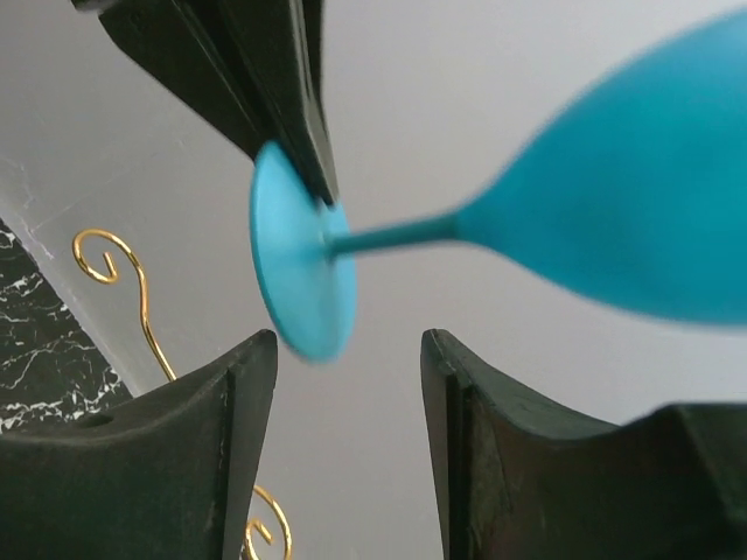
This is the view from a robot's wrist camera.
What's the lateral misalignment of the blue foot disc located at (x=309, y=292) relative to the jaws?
left 1.1 cm
